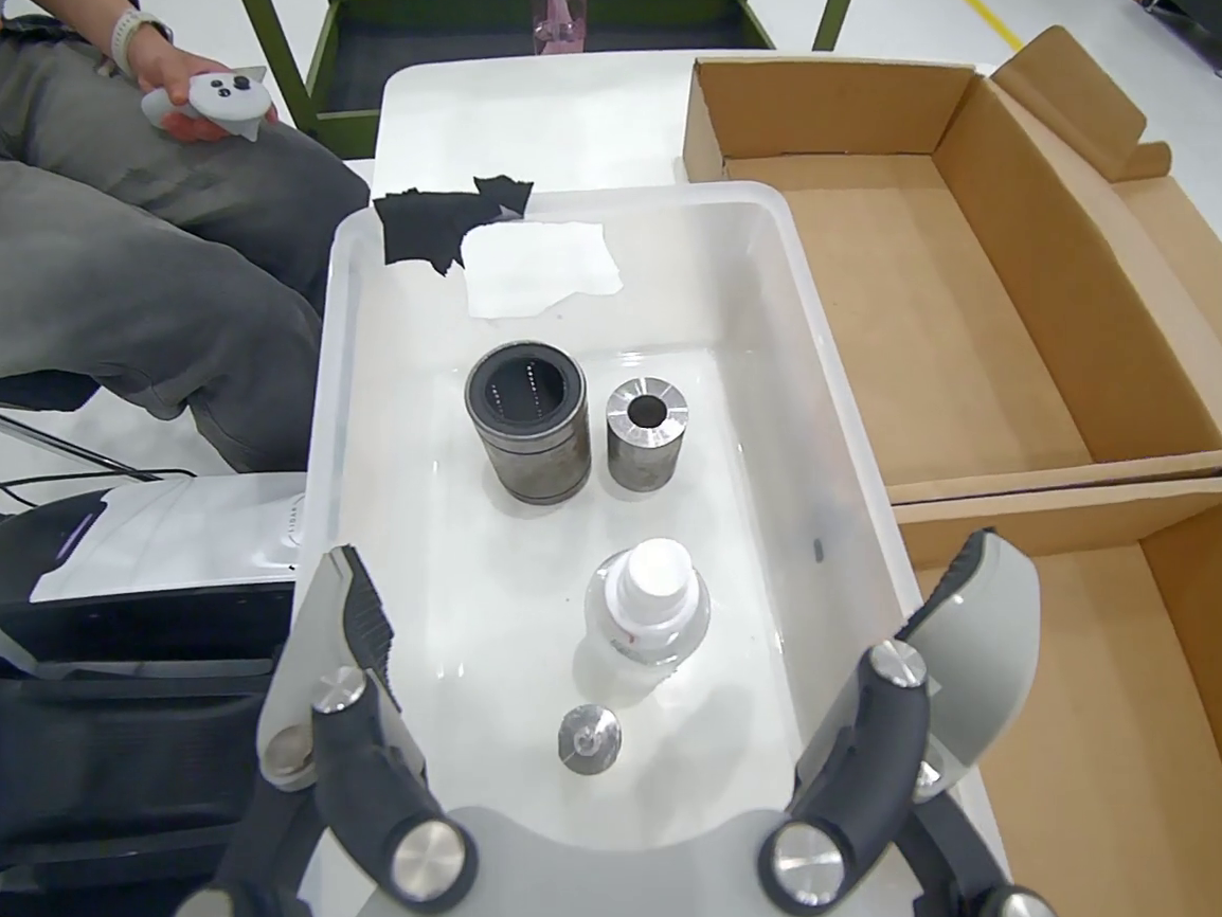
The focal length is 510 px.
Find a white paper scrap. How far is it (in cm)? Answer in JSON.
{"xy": [537, 268], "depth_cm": 24.7}
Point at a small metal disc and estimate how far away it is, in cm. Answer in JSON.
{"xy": [590, 739], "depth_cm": 18.3}
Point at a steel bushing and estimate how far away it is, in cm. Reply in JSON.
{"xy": [647, 431], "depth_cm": 23.2}
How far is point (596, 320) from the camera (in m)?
0.283
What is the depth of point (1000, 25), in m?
1.801
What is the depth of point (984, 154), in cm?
34.0
